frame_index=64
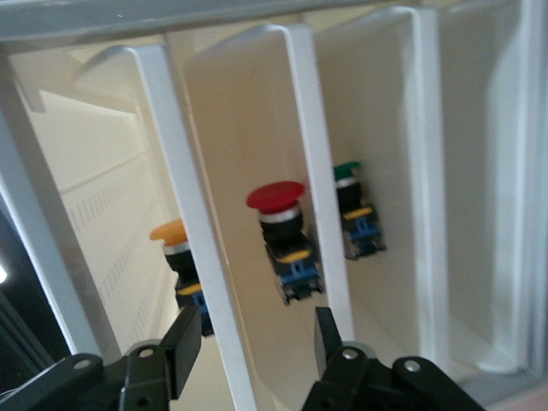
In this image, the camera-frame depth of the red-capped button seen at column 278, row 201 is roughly 20.7 cm.
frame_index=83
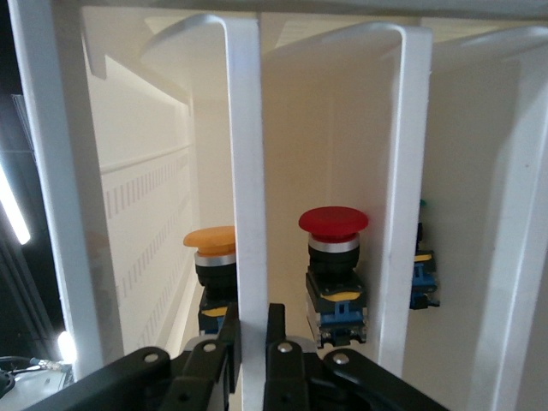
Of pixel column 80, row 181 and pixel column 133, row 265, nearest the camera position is pixel column 80, row 181.
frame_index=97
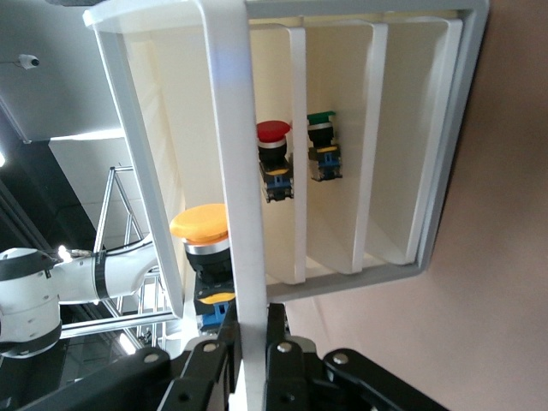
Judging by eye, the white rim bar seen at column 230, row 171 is 11.1 cm from the camera.
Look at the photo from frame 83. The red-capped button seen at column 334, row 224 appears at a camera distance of 17.9 cm.
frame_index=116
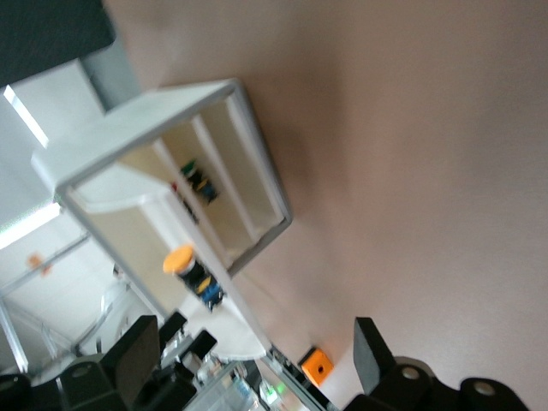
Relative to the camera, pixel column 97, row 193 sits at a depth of 34.1 cm.
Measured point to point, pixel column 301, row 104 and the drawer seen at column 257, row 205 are 26.5 cm apart.
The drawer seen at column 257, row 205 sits 65.1 cm from the camera.
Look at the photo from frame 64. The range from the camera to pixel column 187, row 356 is 13.9 cm.
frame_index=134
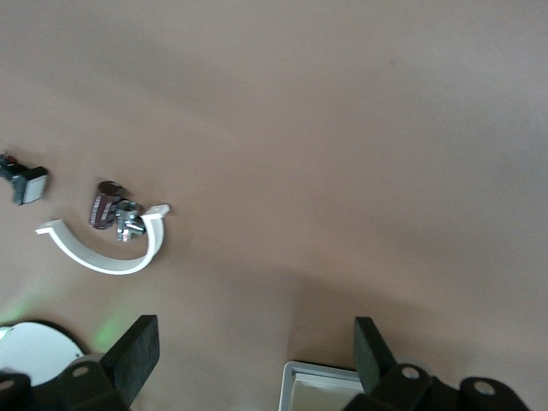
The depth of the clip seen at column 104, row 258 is 48.8 cm.
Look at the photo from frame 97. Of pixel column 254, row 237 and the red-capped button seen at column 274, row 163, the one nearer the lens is pixel column 254, row 237.
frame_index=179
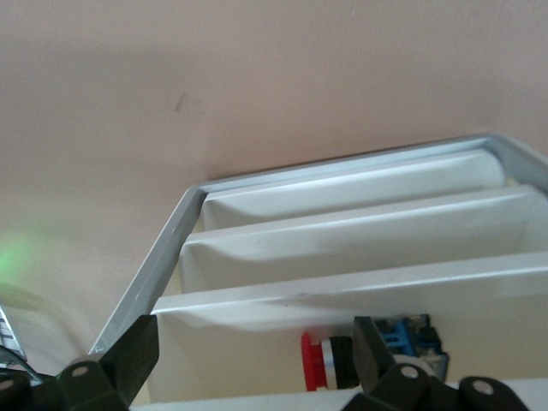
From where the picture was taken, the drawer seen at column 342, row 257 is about 25.8 cm away.
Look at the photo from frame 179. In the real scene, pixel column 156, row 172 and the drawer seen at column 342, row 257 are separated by 20.1 cm, point to point.
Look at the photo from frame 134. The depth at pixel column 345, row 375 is 53.2 cm.
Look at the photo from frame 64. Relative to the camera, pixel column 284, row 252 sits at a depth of 21.4 cm.
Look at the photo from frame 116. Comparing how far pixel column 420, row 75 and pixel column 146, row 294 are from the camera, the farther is pixel column 146, row 294.
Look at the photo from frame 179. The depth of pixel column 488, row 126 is 28.1 cm.
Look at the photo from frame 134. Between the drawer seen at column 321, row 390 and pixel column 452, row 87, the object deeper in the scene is the drawer seen at column 321, row 390.
